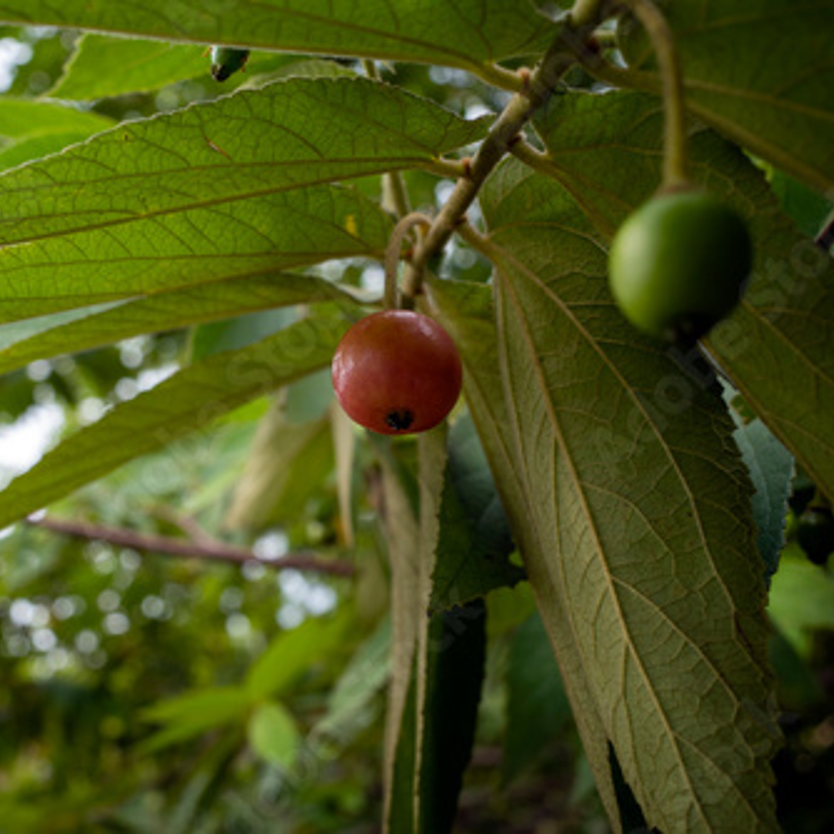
[request] How much distance separates the camera from the green unripe fruit near <680, 265>?
A: 0.09 m
B: 0.05 m
[reply] A
[request] Range to the red cherry fruit near <398, 373>?
A: 0.12 m
B: 0.20 m
C: 0.33 m
[reply] A
[request] Which sits closer to the camera, the branch near <81, 528> or the large green leaf near <163, 168>, in this frame?
A: the branch
B: the large green leaf
[reply] B
[request] How far away from the viewer does point <598, 623> sit?
A: 0.24 m
B: 0.48 m
C: 0.12 m
[reply] C
[request] depth from camera for point <685, 308>
A: 0.12 m
B: 0.09 m
C: 0.06 m
D: 0.17 m
[reply] B
[request] How far off is the branch near <81, 528> from the large green leaf near <163, 168>?
A: 0.26 m
B: 0.17 m
[reply] A
[request] How far away from the viewer does point <588, 280> sit?
A: 0.08 m
B: 0.03 m
C: 0.13 m
D: 0.05 m
[reply] C
[request] How far does the camera sit from point <760, 68>?
A: 0.20 m
B: 0.07 m
C: 0.10 m
D: 0.14 m
[reply] C
